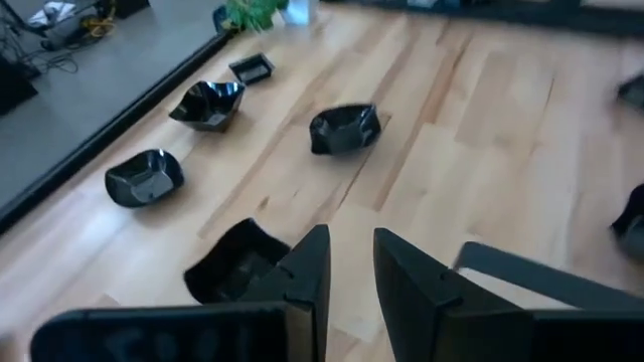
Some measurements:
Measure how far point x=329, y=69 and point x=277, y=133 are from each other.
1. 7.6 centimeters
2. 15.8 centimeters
2
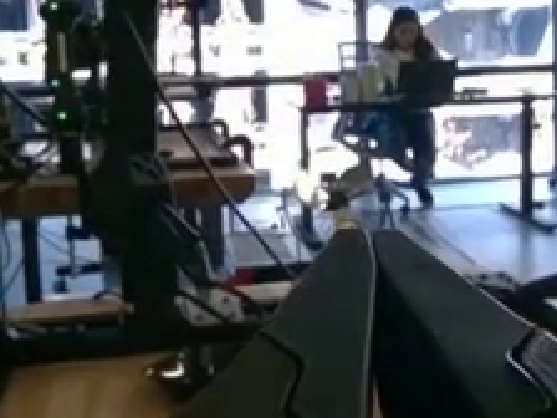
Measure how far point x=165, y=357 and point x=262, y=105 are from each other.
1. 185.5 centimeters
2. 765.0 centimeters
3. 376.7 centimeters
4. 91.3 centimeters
3
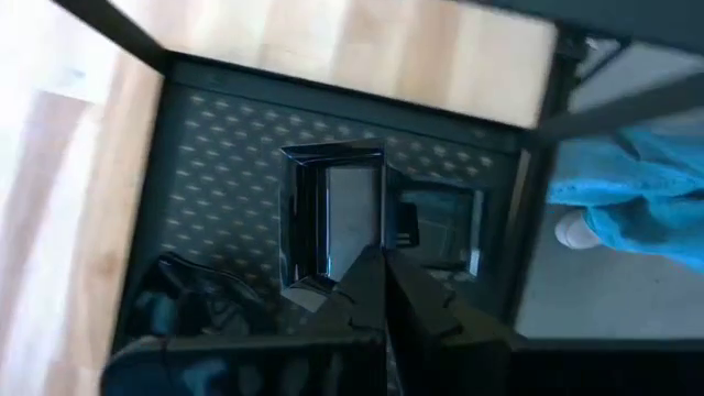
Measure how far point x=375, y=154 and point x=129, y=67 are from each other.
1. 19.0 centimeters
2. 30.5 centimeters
1
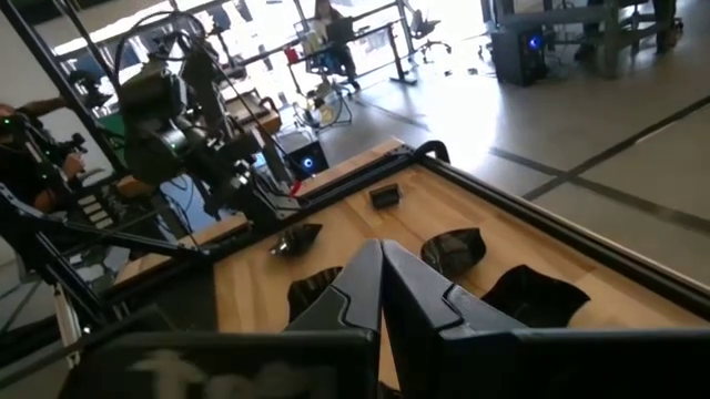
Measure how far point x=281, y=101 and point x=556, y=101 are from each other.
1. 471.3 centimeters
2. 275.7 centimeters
2
